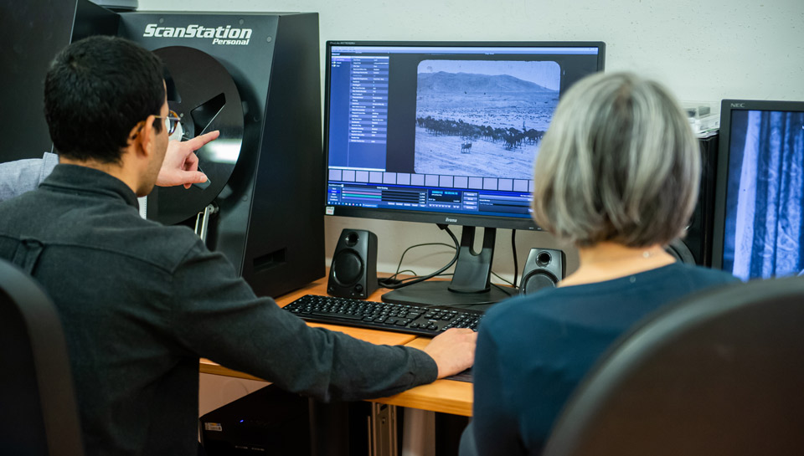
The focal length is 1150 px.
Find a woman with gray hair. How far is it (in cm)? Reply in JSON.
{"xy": [615, 240], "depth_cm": 157.2}
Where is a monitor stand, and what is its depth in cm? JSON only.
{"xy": [462, 279], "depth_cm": 242.6}
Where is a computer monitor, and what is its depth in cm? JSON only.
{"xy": [445, 139], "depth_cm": 237.0}
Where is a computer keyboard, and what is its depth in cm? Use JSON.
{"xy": [383, 315], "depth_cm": 221.0}
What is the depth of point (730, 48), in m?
2.326
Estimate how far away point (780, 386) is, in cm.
142.2
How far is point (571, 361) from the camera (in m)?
1.514
